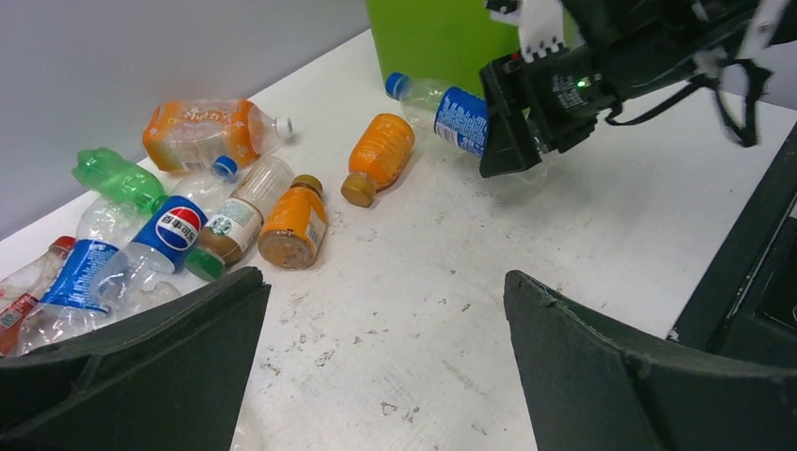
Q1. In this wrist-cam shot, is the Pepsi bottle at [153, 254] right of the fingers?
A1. No

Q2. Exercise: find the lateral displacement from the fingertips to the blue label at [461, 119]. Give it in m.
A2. 0.072 meters to the right, more or less.

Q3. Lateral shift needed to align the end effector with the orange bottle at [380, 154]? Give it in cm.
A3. Roughly 1.8 centimeters to the left.

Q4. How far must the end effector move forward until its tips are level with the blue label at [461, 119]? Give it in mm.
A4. I'd say 293 millimeters.

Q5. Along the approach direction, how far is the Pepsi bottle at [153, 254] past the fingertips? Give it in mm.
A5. Approx. 177 millimeters.

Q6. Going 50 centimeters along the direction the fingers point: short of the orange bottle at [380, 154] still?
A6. No

